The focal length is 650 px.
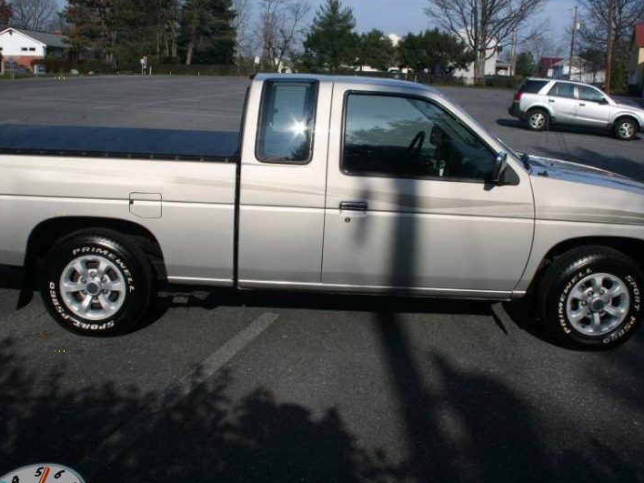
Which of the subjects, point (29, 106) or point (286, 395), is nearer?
point (286, 395)

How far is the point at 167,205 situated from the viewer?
4.51 m

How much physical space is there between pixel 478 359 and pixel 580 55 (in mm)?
76733

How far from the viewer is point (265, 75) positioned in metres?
4.83

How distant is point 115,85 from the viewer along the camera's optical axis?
3971cm

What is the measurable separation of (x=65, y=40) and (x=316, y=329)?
275 feet

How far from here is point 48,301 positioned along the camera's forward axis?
4672 mm

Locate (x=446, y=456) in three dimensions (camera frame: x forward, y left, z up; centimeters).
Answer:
(344, -65, -112)

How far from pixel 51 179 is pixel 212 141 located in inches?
49.2

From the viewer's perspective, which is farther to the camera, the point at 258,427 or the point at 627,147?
the point at 627,147

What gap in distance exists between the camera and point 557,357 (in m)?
4.78

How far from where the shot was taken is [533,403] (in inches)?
160

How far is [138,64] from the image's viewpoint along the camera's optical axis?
68735 mm

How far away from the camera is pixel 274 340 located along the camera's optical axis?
4798mm

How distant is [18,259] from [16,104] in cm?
2275

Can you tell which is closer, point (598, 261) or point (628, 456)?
point (628, 456)

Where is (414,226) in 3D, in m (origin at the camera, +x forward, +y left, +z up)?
(4.53, -0.64, 0.11)

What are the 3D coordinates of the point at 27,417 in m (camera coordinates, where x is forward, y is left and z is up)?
(3.63, 1.64, -0.98)

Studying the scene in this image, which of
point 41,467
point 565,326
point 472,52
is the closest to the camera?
point 41,467

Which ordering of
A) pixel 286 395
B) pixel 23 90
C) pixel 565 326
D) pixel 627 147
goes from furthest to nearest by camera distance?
1. pixel 23 90
2. pixel 627 147
3. pixel 565 326
4. pixel 286 395

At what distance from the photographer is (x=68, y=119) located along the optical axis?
1997cm

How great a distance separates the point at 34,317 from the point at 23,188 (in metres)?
1.13

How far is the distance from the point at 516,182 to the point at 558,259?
2.17 feet
